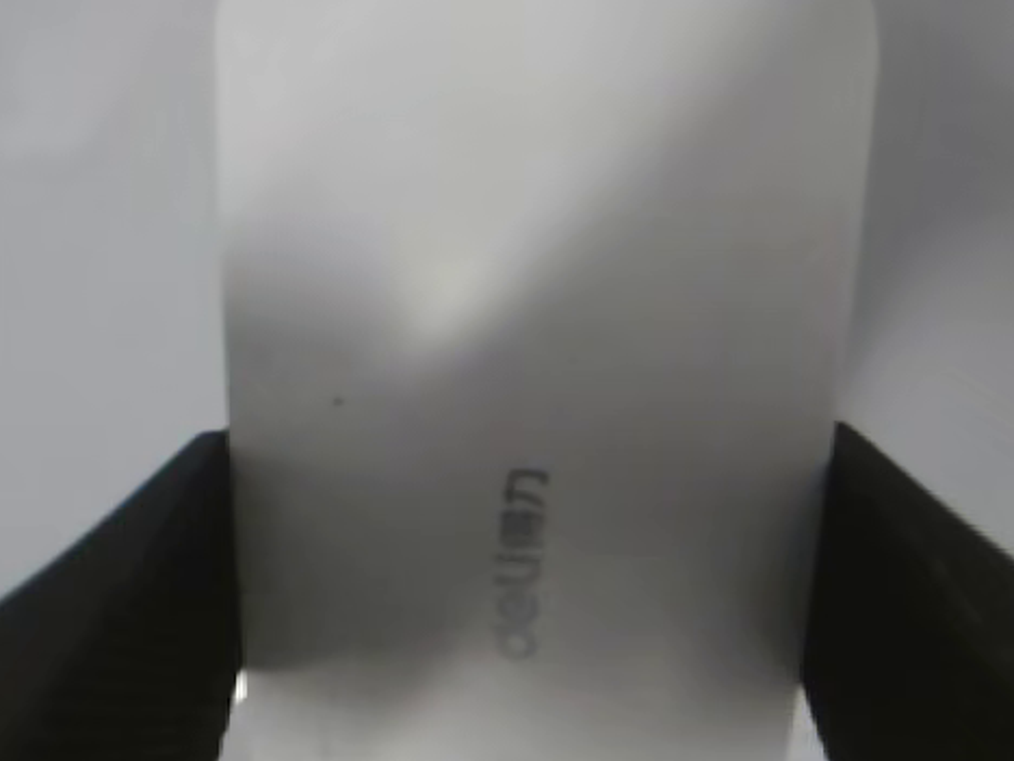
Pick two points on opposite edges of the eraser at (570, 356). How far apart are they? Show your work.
True span ~ 5.9 cm
Edges: (228, 356), (839, 356)
Span in pixels = 839 - 228 = 611 px
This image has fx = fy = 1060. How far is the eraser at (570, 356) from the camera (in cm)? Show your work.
Depth = focal length * true span / span in pixels = 1060 * 5.9 / 611 = 10.2 cm
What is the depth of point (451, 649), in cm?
10.7
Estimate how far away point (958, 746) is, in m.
0.080
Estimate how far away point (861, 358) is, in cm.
19.1
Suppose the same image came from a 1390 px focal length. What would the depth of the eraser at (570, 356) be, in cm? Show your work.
Depth = focal length * true span / span in pixels = 1390 * 5.9 / 611 = 13.4 cm
